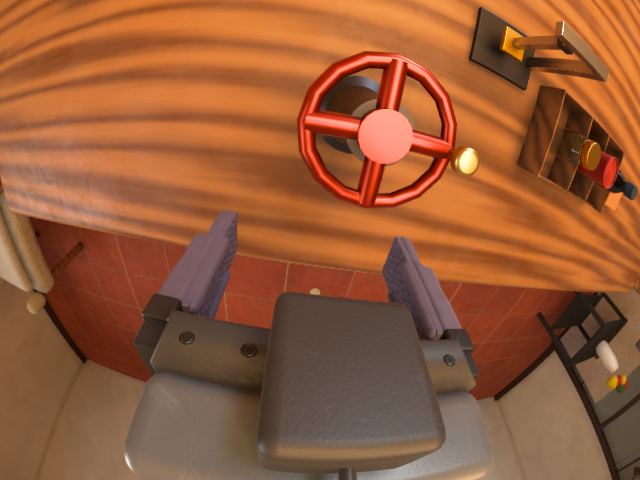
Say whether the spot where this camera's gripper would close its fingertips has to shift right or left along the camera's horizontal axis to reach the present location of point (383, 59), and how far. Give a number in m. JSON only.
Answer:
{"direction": "right", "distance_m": 0.042}

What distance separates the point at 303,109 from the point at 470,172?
11.2 cm

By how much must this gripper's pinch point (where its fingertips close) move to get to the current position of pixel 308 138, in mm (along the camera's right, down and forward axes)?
(-4, -67, 0)

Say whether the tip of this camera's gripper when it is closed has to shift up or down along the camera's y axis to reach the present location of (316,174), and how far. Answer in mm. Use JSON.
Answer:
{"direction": "up", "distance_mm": 46}

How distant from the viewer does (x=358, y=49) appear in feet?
0.750

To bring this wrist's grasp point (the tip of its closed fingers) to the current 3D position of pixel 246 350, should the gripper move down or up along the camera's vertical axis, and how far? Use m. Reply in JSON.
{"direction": "down", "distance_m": 0.027}

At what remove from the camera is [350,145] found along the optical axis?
0.166 m

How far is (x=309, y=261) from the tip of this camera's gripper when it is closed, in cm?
22.6

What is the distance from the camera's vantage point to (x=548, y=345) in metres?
2.204

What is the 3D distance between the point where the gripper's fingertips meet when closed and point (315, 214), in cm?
18.5

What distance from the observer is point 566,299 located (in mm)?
1713

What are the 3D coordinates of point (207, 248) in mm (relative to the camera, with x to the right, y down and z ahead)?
(-51, 4, 110)

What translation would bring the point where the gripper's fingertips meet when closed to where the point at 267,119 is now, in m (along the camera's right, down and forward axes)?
(-0.056, -0.139, 0.113)

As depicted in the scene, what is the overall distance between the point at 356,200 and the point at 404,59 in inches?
4.04

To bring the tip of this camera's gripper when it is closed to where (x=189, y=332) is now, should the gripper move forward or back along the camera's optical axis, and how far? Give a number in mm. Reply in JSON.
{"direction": "back", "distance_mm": 95}

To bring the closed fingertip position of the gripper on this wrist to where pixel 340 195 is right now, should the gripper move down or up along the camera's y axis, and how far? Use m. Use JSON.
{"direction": "up", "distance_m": 0.033}

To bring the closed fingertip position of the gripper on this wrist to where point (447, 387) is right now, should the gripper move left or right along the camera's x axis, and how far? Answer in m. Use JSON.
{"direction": "right", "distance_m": 0.040}

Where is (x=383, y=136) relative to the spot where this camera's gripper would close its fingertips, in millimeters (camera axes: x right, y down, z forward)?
(43, -66, -7)

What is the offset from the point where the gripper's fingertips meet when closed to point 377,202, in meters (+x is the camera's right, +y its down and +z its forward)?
(0.045, -0.029, 0.025)

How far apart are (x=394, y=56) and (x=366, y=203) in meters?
0.103
